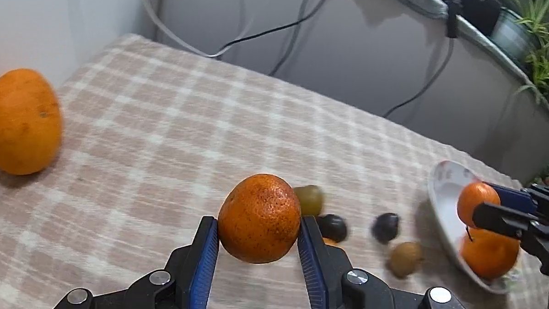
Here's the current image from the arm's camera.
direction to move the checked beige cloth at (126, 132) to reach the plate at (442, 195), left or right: right
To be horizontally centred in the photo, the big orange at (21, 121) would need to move right.
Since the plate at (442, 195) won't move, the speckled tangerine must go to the right in the image to meet it.
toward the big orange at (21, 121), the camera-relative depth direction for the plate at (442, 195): closer
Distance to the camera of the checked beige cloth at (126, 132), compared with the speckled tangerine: farther.
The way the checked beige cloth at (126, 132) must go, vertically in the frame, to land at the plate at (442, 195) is down.
